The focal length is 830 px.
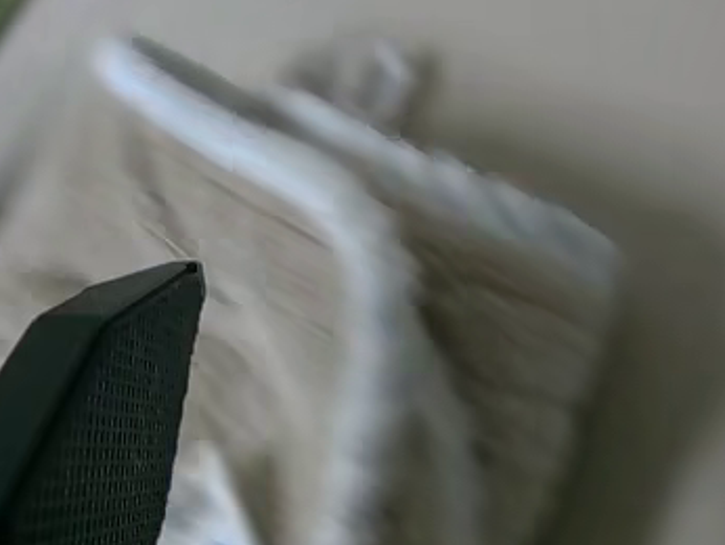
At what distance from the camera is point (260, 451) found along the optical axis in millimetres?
138

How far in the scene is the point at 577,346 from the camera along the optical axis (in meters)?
0.114

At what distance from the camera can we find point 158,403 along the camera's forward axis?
0.088 meters

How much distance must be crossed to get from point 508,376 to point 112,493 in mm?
58

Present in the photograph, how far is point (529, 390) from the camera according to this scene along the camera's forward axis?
4.45 inches

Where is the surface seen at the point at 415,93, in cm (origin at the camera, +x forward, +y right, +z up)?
(17.9, 1.2, 3.9)

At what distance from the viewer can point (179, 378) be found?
97 mm

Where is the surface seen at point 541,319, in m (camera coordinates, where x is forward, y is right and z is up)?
(0.115, 0.025, -0.006)

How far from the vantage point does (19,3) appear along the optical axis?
17.95 inches

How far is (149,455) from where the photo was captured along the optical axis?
3.36 inches

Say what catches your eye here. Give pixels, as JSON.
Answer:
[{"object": "towel", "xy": [336, 332]}]

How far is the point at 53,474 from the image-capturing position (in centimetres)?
6.4
